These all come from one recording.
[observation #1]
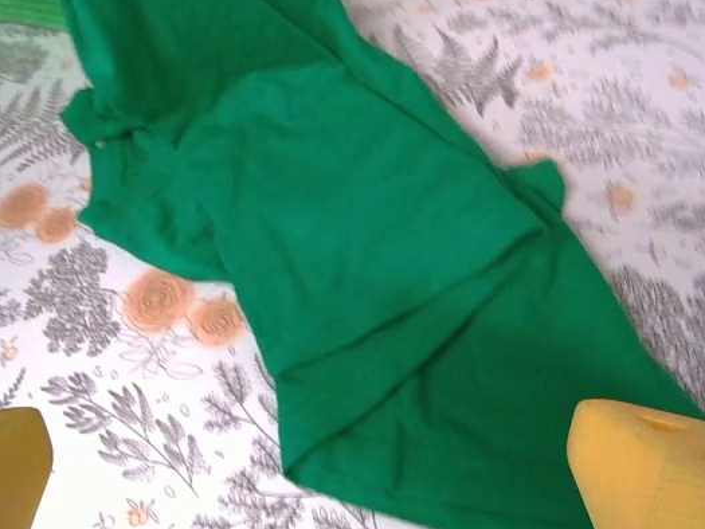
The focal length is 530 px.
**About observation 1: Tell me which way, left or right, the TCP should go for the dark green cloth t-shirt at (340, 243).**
Right.

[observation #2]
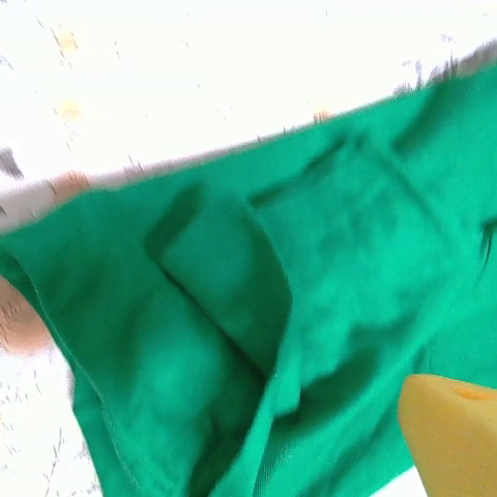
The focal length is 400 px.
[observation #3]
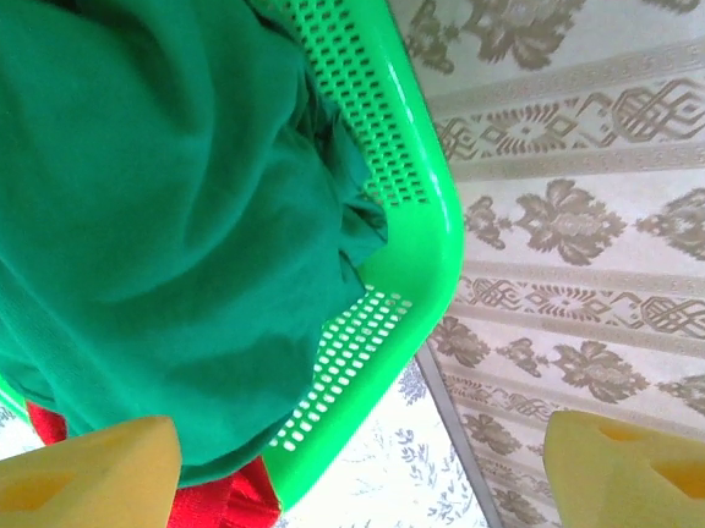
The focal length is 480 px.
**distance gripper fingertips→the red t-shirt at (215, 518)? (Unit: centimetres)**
Approx. 13.0 cm.

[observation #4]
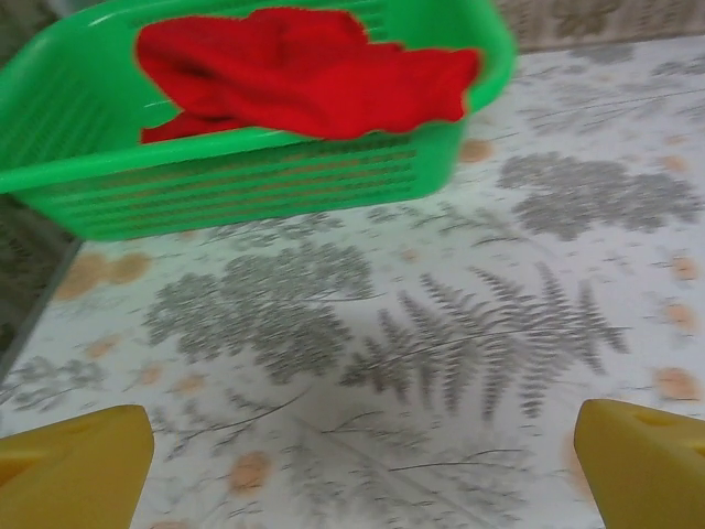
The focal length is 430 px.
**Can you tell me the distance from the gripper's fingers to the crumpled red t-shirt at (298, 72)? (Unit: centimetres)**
Approx. 18.7 cm.

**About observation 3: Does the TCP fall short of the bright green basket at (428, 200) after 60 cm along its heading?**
Nope.

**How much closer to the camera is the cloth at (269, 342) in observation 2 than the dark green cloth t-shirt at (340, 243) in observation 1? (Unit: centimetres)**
9.9 cm.

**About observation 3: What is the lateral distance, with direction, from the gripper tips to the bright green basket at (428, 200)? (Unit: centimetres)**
Right 5.0 cm.

